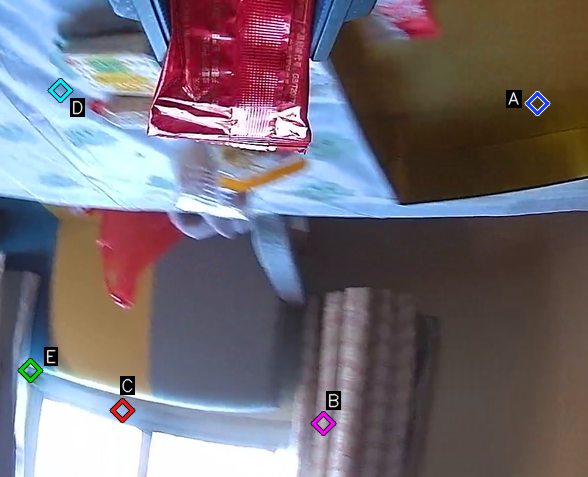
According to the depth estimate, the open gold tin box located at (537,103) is 27.7 centimetres from the camera.
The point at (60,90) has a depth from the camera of 28.9 centimetres.
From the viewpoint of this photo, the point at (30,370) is 131.6 centimetres away.
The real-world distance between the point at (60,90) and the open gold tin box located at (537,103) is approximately 41.9 centimetres.
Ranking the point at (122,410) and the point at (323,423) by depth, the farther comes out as the point at (122,410).
